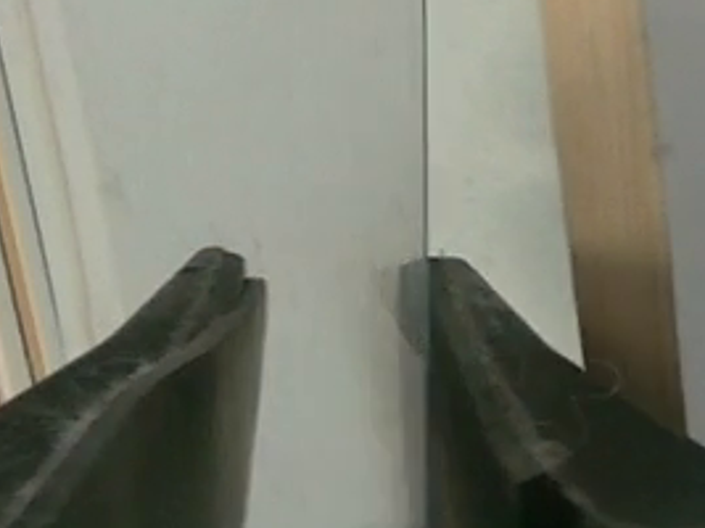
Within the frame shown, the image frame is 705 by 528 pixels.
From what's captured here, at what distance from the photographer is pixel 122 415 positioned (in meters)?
0.090

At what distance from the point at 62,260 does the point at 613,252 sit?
284 millimetres

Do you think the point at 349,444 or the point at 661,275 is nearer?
the point at 661,275

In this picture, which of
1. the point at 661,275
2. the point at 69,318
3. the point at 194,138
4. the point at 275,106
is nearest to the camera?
the point at 661,275

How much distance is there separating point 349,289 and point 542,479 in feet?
0.459

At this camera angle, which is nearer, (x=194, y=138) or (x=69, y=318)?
(x=194, y=138)

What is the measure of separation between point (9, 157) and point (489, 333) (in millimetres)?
328

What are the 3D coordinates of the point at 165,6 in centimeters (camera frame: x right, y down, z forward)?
(-4.2, -5.8, 25.2)

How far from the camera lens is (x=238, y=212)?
0.250m

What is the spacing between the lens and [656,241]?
0.410 feet

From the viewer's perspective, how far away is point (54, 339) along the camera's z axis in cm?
42.1

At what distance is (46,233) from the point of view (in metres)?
0.388

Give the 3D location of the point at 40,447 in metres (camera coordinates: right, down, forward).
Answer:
(-0.022, 0.013, 0.084)

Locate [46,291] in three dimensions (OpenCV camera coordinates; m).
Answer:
(-0.108, 0.009, 0.409)

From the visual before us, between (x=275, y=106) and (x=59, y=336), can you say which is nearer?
(x=275, y=106)

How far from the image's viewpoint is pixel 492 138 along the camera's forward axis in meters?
0.164

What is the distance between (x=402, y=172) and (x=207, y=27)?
0.072 metres

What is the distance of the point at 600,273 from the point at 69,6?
0.217m

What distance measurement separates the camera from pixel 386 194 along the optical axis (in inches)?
7.66

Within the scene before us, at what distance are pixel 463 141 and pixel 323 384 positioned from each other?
82mm

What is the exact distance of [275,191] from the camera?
23.1cm

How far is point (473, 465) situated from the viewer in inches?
3.22

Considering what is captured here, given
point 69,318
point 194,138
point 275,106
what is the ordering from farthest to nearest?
point 69,318 → point 194,138 → point 275,106
